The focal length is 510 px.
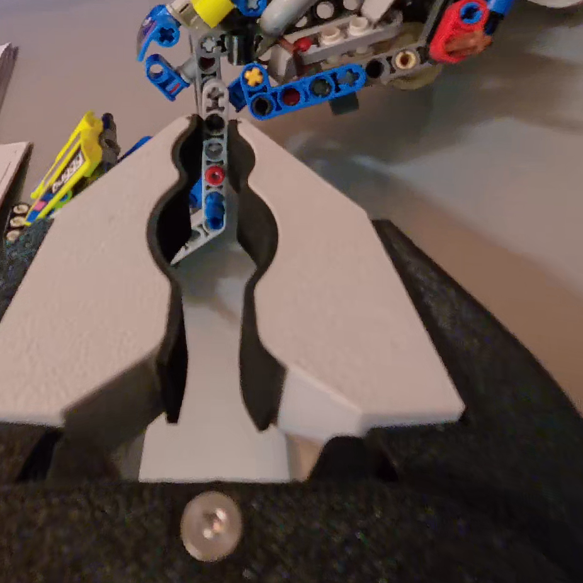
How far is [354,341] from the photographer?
7.9cm

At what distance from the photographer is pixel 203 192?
0.459ft

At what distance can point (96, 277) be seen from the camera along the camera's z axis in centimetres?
8.1

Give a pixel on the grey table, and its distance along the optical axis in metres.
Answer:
(561, 260), 0.167 metres

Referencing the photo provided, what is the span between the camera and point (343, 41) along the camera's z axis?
0.13 meters

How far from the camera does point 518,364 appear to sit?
3.14 inches

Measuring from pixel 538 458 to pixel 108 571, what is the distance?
1.95 inches

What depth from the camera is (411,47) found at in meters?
0.13

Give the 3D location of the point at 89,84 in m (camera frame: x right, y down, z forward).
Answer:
(-0.113, -0.116, 0.250)

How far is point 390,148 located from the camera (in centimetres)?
19.0

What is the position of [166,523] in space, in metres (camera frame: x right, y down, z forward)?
(-0.013, 0.022, 0.055)

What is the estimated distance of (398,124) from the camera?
191mm

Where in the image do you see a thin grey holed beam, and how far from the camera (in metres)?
(213,162), 0.134 metres
